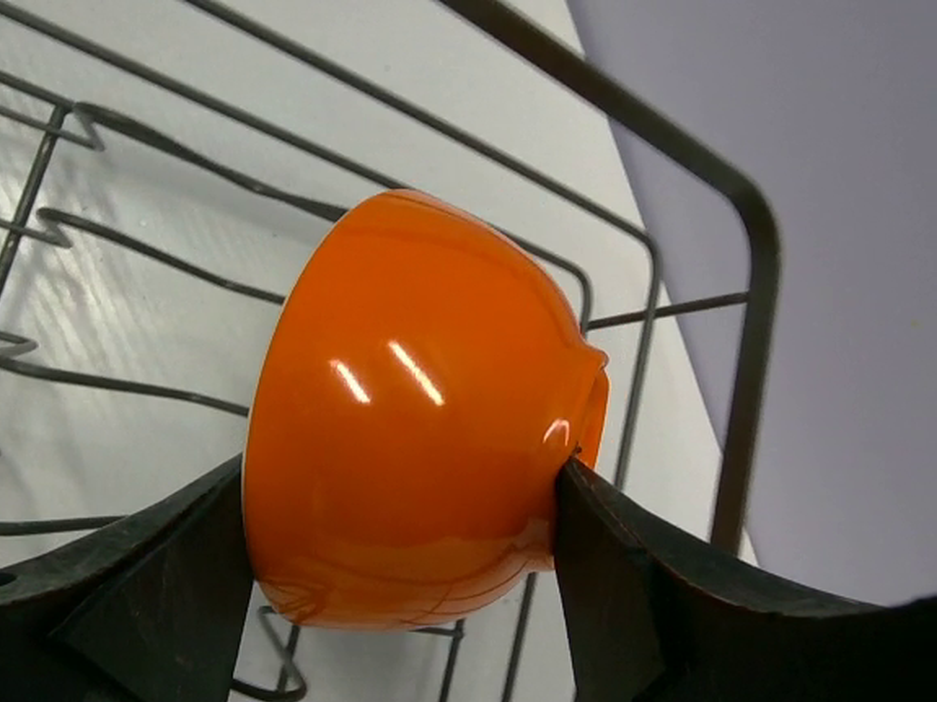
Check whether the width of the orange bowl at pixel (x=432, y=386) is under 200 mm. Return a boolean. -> true
